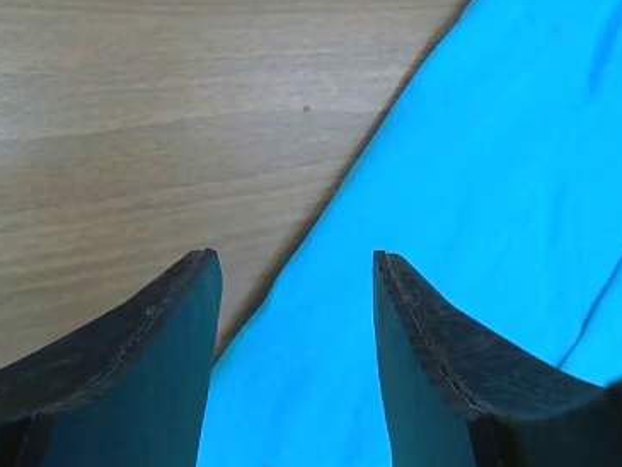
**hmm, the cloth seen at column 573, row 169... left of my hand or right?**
Right for the cloth seen at column 573, row 169.

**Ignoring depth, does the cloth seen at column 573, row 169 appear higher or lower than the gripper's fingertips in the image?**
The cloth seen at column 573, row 169 is higher in the image.

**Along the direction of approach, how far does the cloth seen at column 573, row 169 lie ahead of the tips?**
The cloth seen at column 573, row 169: 14.4 cm.

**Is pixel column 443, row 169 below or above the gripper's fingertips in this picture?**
Pixel column 443, row 169 appears above the gripper's fingertips in the picture.

